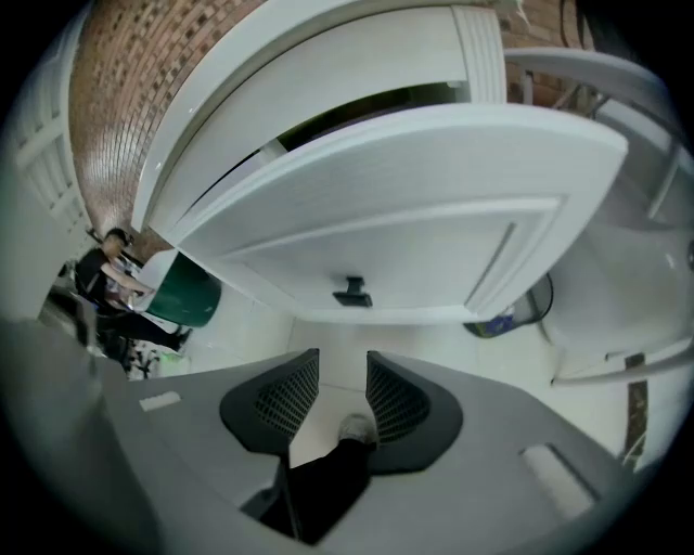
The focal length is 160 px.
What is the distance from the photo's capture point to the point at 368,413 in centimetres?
51.3

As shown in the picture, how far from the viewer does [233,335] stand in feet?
3.29

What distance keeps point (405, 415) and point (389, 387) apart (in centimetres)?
1.7

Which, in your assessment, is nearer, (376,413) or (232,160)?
(376,413)

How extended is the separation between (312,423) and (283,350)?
385 mm

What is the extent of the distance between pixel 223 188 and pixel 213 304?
1.36 m

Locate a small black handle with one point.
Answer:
(351, 289)

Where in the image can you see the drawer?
(412,206)

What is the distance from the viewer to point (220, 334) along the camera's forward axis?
1073 mm

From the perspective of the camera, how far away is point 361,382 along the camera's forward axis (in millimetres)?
583

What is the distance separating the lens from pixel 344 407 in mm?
556

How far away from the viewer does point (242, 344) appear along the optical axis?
931 mm

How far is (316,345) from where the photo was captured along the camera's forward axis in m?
0.73

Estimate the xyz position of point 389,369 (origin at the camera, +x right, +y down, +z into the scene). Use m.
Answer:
(0.024, 0.053, 0.080)

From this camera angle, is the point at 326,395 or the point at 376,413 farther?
the point at 326,395

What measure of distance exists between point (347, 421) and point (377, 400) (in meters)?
0.67

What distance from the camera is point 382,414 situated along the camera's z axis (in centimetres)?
8.3

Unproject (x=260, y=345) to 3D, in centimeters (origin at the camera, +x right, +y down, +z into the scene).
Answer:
(-50.6, 43.6, 86.6)
